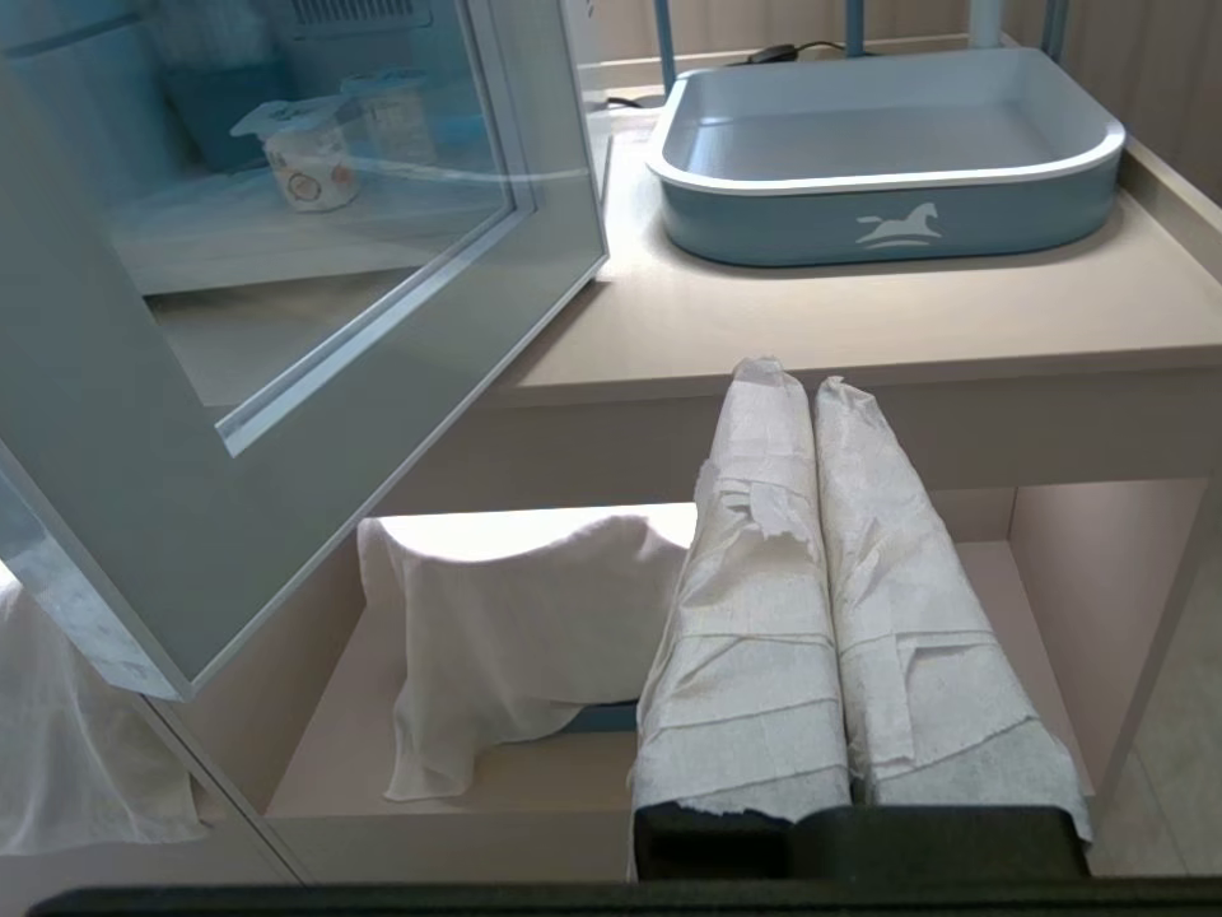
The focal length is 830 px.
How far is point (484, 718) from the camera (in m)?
0.83
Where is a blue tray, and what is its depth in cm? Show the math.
Pixel: (886, 210)
Edge pixels: (656, 173), (1124, 143)
Size in the image = √((1124 − 656)² + (173 − 143)²) = 469 px
Actual size ≈ 31.9 cm
Depth = focal length × actual size ÷ size in the image = 830 × 31.9 ÷ 469 = 56.5 cm
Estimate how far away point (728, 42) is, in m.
0.98
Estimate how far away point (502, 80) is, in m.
0.47
